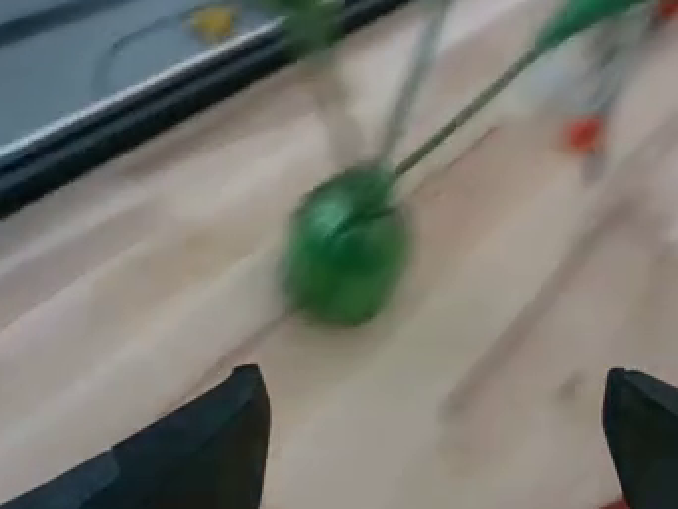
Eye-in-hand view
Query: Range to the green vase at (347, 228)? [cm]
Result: Roughly 30.5 cm
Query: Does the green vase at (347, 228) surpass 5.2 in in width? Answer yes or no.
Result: No
